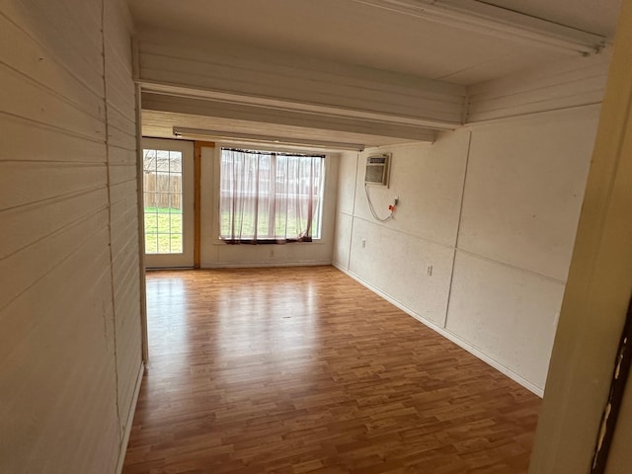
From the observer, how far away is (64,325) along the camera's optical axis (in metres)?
0.97

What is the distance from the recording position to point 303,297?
182 inches

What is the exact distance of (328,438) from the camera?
209cm

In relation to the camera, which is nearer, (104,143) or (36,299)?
(36,299)

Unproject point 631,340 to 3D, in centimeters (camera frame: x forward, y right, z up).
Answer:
(40, 37, -12)

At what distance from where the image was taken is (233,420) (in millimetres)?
2201

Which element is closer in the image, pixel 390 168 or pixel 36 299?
pixel 36 299

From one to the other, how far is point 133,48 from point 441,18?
1.91 metres

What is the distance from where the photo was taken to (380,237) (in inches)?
192

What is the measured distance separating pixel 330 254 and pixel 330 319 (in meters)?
2.69

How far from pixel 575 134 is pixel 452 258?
5.06ft

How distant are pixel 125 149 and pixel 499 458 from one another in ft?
9.56

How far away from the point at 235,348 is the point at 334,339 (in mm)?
976

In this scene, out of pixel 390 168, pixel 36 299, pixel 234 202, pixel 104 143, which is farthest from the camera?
pixel 234 202

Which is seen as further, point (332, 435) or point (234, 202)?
point (234, 202)

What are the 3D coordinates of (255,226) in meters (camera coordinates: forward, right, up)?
(5.91, -1.06, 0.18)

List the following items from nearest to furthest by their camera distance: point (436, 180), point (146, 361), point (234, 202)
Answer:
1. point (146, 361)
2. point (436, 180)
3. point (234, 202)

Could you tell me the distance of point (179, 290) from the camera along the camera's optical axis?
15.1ft

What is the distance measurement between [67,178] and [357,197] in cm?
479

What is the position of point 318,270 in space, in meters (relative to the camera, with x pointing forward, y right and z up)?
(6.15, 0.05, -0.60)

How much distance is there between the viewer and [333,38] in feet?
7.33

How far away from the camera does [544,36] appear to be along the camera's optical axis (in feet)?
6.15

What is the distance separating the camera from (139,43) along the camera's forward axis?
87.9 inches
